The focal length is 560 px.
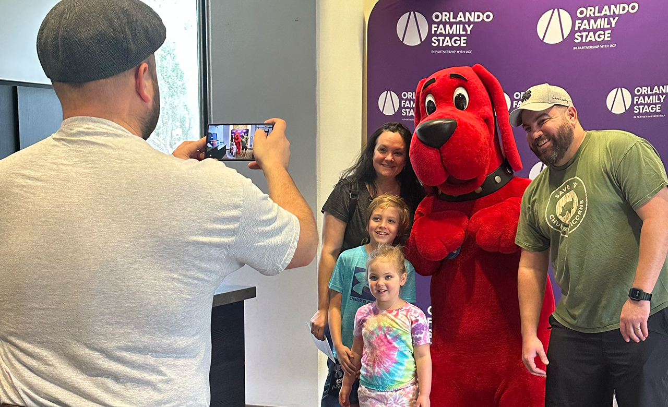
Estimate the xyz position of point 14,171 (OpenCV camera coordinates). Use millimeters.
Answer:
(-576, -58, 1012)

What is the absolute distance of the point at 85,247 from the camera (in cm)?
93

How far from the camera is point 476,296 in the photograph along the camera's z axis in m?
2.03

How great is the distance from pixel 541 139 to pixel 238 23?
7.81 ft

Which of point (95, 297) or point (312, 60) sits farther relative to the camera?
point (312, 60)

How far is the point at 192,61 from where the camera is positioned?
13.3 ft

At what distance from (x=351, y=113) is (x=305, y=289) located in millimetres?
1194

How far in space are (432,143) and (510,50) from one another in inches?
71.8

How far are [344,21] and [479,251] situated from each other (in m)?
2.15

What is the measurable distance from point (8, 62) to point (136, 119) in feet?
10.6

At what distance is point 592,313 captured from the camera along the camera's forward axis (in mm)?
1890

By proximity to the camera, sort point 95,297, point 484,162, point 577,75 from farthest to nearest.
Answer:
point 577,75
point 484,162
point 95,297

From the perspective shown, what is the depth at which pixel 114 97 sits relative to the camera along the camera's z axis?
1.05m

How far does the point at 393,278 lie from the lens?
6.74 ft

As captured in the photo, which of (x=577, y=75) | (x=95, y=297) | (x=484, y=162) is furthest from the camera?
(x=577, y=75)

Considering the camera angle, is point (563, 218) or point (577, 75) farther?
point (577, 75)

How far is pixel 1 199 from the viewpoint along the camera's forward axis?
1.00 m

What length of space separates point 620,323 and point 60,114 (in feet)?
12.3

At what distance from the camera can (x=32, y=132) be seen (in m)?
3.81

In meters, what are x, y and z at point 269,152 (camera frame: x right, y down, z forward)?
(-0.15, -0.12, 1.32)

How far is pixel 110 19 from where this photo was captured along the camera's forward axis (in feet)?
3.31

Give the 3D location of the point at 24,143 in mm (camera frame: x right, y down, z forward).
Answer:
(-2083, -402, 3773)

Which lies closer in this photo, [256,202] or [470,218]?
[256,202]
